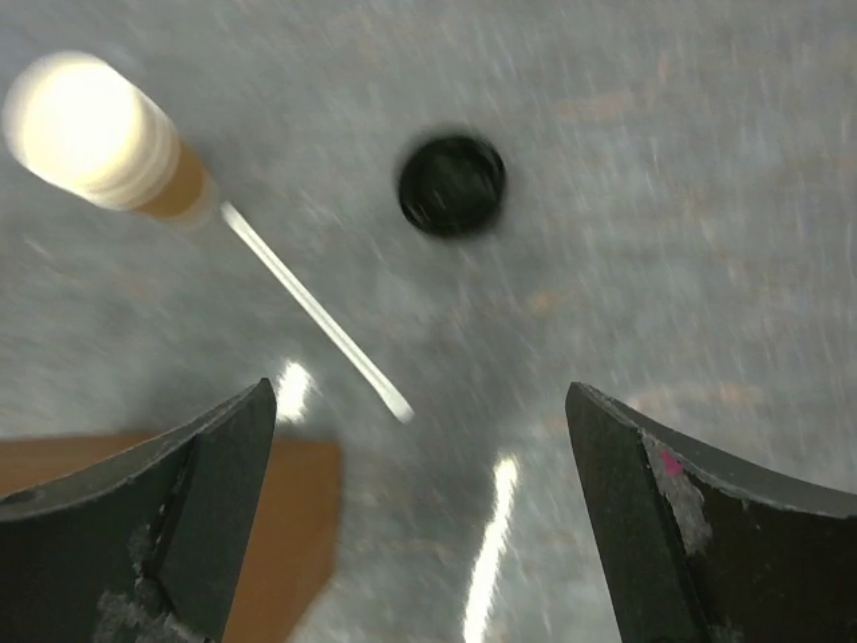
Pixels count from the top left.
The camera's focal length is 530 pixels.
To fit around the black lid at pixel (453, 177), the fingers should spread 8.6cm.
